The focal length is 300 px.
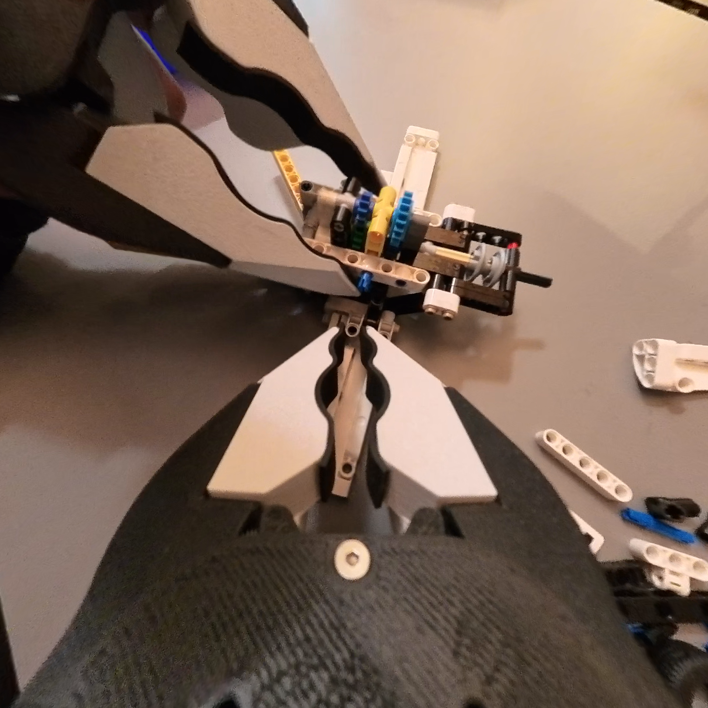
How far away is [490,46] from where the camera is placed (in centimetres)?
24.2

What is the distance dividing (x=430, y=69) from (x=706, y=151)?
198 mm

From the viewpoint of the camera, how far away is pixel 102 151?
0.257 ft

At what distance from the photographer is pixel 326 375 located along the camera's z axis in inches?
3.93

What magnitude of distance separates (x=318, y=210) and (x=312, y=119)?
0.033 m

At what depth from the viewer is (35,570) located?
0.466 ft

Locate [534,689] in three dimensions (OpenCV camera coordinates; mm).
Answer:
(23, 43, 38)

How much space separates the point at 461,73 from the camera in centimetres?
23.5

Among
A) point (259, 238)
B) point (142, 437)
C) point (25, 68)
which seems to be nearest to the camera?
point (25, 68)

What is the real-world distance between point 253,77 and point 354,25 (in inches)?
10.55

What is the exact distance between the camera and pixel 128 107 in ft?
0.301

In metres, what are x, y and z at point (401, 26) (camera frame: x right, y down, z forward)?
(0.042, -0.289, 0.262)

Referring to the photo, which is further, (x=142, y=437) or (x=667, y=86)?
(x=667, y=86)

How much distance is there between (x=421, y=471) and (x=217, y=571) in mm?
44

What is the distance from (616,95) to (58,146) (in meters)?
0.323

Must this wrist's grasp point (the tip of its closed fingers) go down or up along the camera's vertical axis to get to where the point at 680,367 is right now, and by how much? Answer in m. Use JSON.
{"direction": "down", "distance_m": 0.021}

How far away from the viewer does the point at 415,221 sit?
0.126 metres

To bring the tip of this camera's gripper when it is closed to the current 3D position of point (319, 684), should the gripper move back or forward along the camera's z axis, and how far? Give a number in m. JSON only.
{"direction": "back", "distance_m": 0.115}

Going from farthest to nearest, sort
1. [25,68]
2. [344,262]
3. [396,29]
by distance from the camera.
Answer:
[396,29] → [344,262] → [25,68]

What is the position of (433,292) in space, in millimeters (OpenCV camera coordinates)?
(35, -27, 132)

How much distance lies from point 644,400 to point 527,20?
1.049 feet

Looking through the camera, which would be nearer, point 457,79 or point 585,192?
point 585,192

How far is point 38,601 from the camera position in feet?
0.451

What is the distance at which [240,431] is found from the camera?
7.8 centimetres

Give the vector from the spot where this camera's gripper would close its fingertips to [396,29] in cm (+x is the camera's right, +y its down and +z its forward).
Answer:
(3.7, -27.0, 10.8)

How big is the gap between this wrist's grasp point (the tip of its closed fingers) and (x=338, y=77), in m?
0.234
